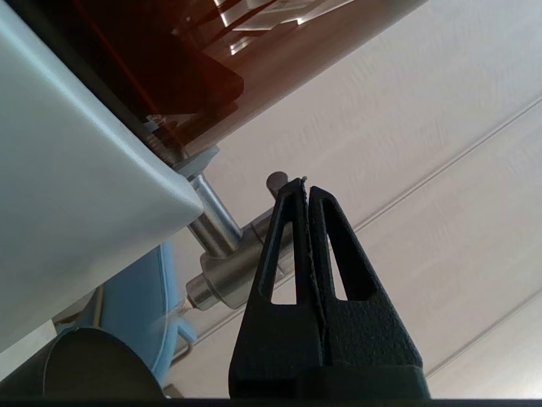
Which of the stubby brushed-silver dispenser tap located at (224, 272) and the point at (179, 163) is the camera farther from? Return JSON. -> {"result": "stubby brushed-silver dispenser tap located at (224, 272)"}
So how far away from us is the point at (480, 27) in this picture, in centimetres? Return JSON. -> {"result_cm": 93.1}
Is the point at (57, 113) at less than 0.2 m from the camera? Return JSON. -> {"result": true}
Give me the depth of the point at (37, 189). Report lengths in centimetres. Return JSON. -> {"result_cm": 7.4}
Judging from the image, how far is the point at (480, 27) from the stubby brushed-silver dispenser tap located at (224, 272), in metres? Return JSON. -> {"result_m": 1.067}
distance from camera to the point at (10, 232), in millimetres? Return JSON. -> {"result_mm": 79}
